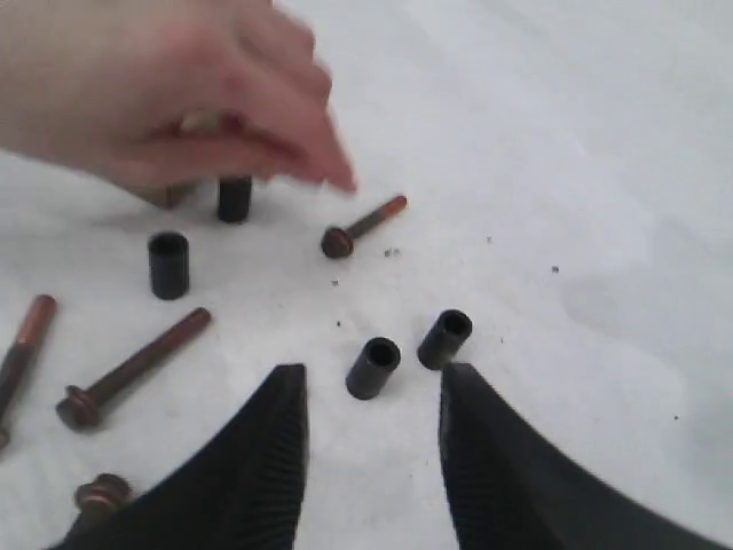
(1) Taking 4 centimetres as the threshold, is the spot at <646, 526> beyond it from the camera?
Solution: yes
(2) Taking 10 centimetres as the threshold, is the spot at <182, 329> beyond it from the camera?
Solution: yes
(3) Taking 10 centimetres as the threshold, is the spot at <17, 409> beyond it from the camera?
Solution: yes
